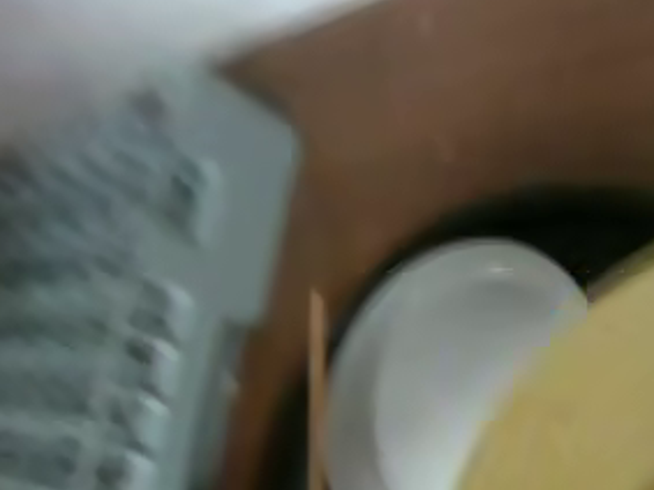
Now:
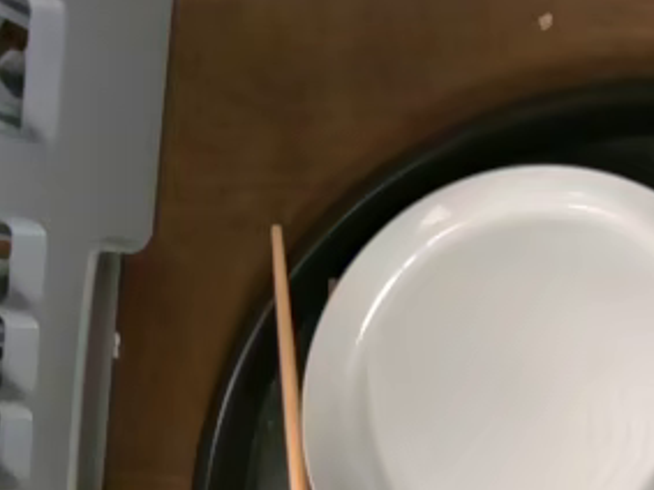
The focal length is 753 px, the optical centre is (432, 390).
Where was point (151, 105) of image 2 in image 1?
[270, 235]
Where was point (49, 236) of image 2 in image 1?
[194, 304]
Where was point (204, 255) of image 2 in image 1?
[290, 324]
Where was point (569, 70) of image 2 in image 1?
[502, 192]
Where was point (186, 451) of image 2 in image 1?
[262, 453]
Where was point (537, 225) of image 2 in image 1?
[471, 280]
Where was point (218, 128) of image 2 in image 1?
[307, 247]
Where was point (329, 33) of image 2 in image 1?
[374, 185]
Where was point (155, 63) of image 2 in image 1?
[276, 211]
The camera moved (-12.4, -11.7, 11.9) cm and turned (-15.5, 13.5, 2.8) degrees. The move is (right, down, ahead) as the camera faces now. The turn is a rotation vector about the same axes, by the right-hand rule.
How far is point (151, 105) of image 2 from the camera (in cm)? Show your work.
Match in image 1: (270, 235)
Lens distortion: small
Corrected for the turn = (270, 235) rotated by (15.5, -13.5, -2.8) degrees = (26, -8)
Disparity in x = 26 − 151 = -125 px
Pixels from centre = 26 − 432 = -406 px
Depth = (focal length × move right − pixels from centre × move ahead) / disparity = (753 × (-12.4) − (-406) × 11.9) / (-125) = (-9337.2 − (-4831.4)) / (-125) = -4505.8 / (-125) = 36.0 cm
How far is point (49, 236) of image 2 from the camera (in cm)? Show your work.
Match in image 1: (194, 304)
Lens distortion: small
Corrected for the turn = (194, 304) rotated by (15.5, -13.5, -2.8) degrees = (-60, 80)
Disparity in y = 80 − 236 = -156 px
Pixels from centre = 80 − 390 = -310 px
Depth = (focal length × move down − pixels from centre × move ahead) / disparity = (753 × (-11.7) − (-310) × 11.9) / (-156) = (-8810.1 − (-3689)) / (-156) = -5121.1 / (-156) = 32.8 cm
